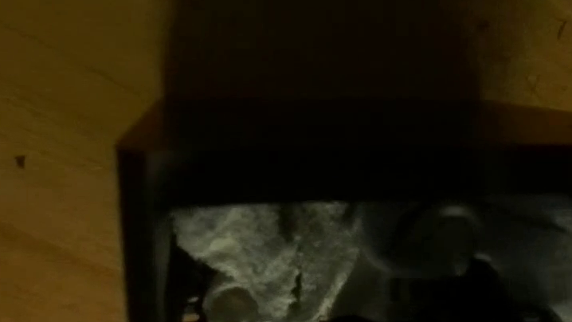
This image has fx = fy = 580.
From the lens, the surface at [341, 8] is about 23 cm away.
The z-distance from the camera to the surface at [64, 25] is 22 cm.
The camera depth at the surface at [3, 223] is 23 cm.
The distance between the lens and the surface at [127, 31] is 22 cm.
The estimated depth of the surface at [179, 74] from the camera is 23 cm.
